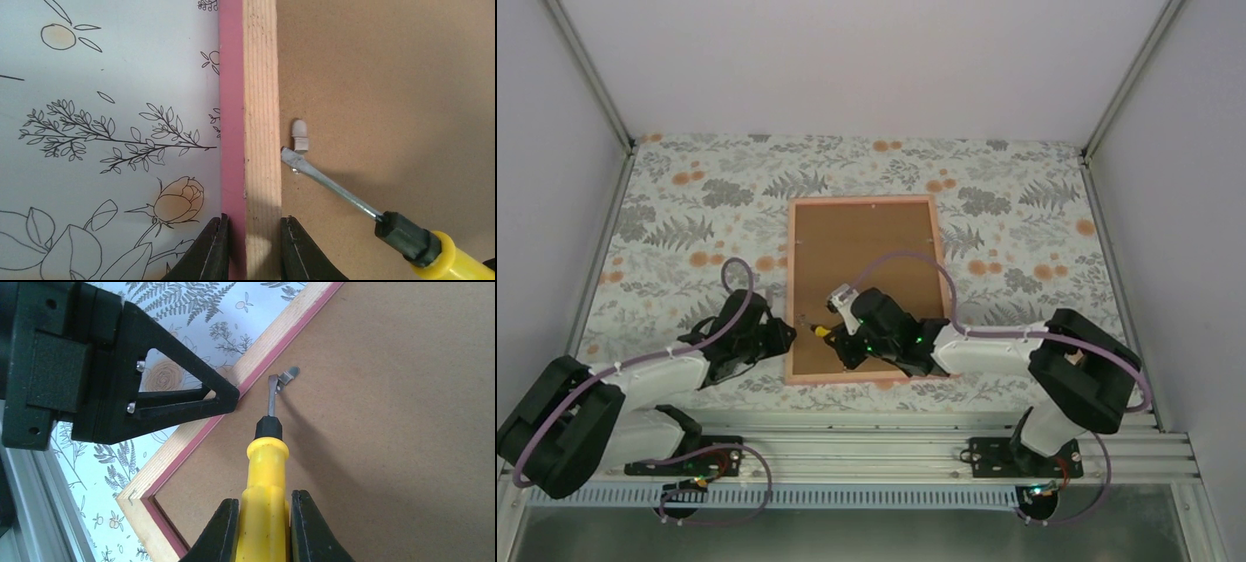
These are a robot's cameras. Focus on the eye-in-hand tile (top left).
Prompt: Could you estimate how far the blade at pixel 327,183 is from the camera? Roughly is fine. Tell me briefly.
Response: Approximately 116 millimeters.

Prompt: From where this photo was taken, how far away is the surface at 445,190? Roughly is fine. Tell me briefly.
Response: I'd estimate 169 millimeters.

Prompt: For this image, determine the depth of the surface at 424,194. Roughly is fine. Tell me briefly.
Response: 159 millimeters from the camera.

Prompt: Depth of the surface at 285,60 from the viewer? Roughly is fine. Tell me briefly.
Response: Estimated at 112 millimeters.

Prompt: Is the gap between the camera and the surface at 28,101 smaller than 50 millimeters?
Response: No

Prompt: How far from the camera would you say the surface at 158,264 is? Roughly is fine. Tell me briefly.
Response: Around 88 millimeters.

